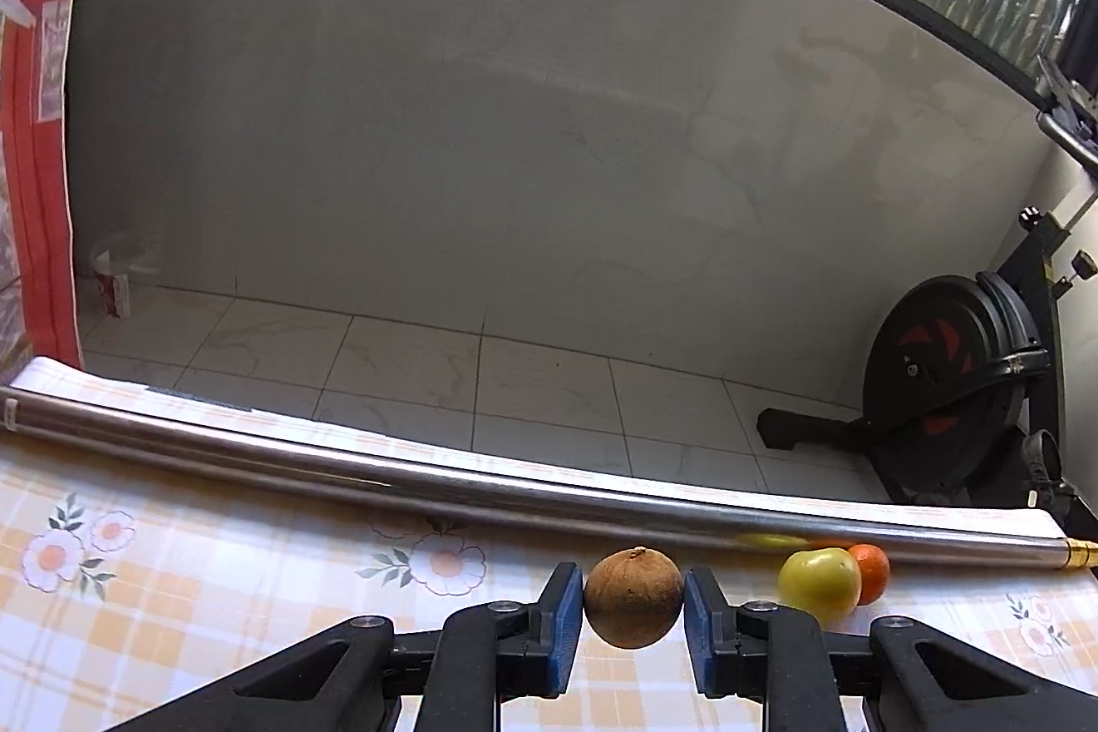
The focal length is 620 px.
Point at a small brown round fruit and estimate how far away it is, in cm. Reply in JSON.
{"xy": [633, 588], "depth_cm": 13.7}
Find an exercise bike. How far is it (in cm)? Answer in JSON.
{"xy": [962, 419], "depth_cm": 109.7}
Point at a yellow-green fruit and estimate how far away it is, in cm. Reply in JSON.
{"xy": [818, 581], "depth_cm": 31.9}
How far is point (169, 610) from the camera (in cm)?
21.4
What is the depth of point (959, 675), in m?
0.078
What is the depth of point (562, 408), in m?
1.256
